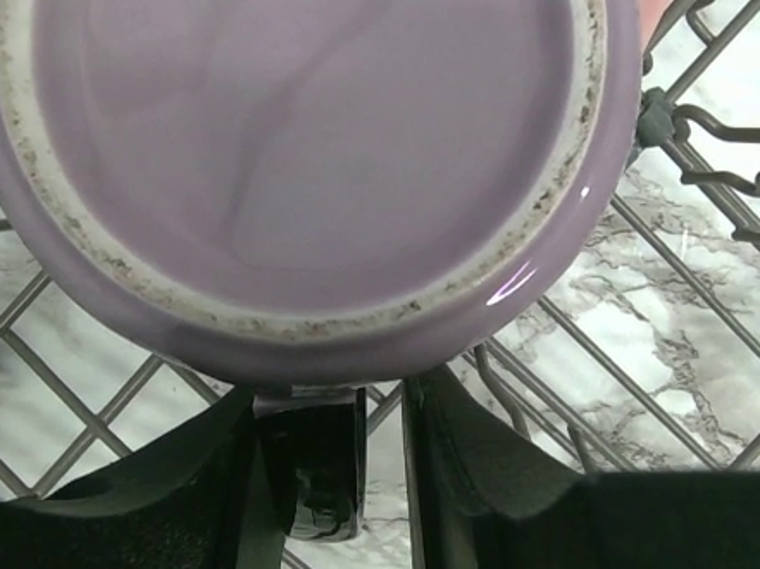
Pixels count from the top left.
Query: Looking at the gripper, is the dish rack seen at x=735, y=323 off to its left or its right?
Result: right
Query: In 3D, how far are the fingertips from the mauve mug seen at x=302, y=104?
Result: approx. 0.076m
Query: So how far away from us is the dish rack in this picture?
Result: approx. 0.259m
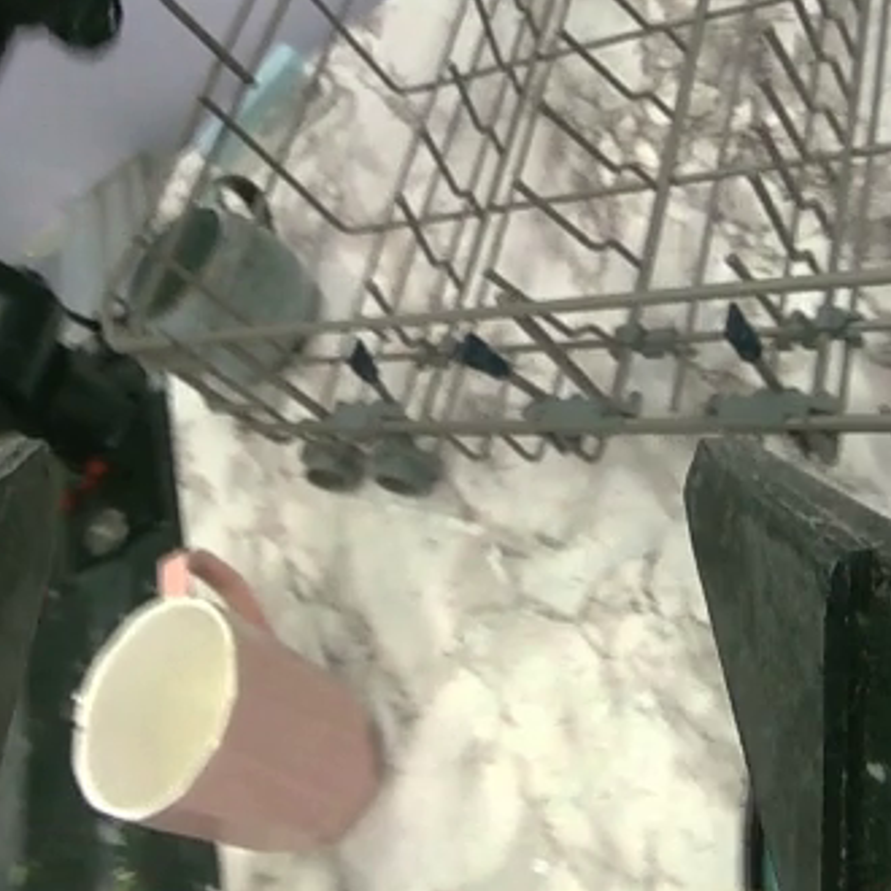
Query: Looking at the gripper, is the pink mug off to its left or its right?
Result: left
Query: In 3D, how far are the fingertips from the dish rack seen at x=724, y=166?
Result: approx. 0.430m
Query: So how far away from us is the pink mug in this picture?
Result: approx. 0.378m
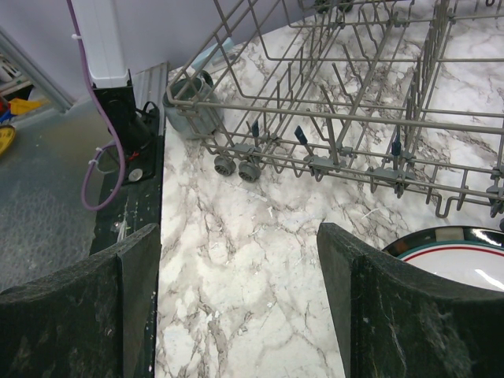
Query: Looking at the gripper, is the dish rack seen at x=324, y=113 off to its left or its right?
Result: right
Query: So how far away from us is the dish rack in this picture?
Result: approx. 0.284m
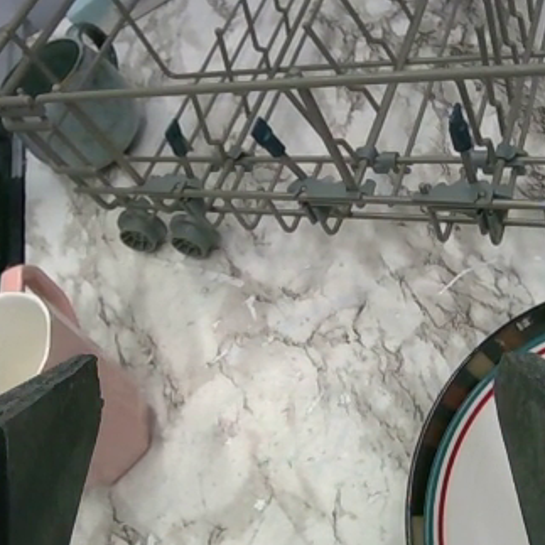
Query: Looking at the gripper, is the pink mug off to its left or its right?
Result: left
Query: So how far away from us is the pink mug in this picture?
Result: approx. 0.360m
